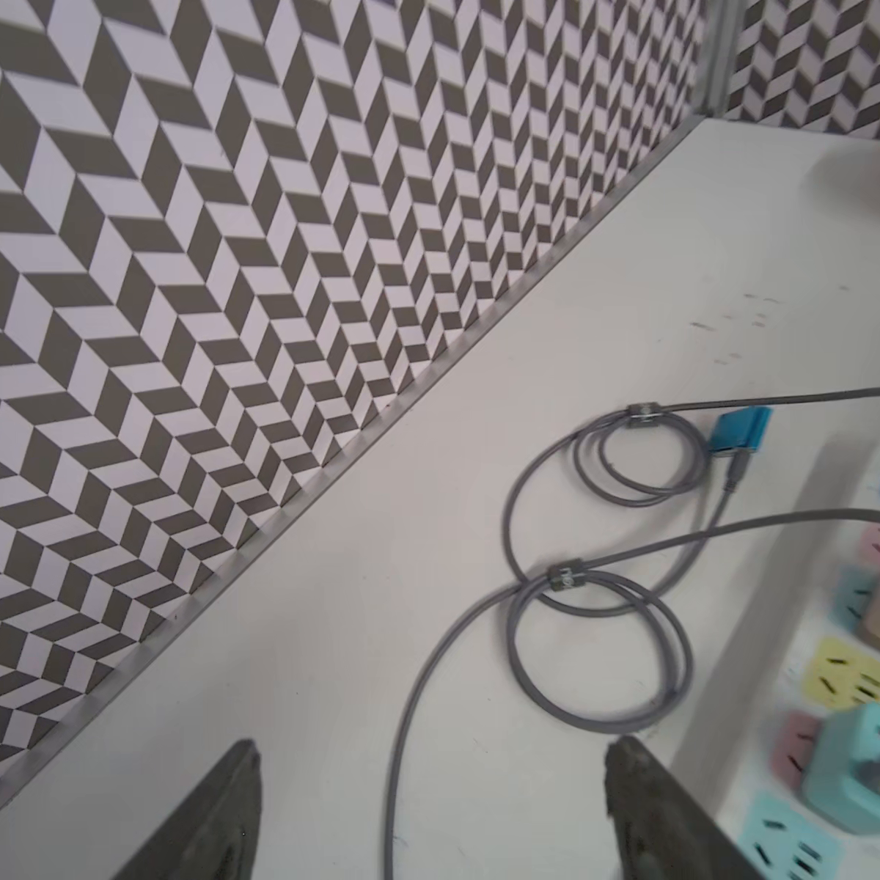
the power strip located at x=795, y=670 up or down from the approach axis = Down
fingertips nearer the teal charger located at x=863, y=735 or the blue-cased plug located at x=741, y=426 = The teal charger
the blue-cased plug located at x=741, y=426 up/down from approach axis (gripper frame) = Down by 3.8 centimetres
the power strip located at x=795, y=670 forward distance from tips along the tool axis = 12.4 centimetres
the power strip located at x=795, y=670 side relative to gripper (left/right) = Right
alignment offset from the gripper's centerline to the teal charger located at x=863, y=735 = Right by 18.2 centimetres, down by 8.9 centimetres
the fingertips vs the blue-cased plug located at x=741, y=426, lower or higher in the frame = Lower
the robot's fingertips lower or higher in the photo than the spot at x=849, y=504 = Lower
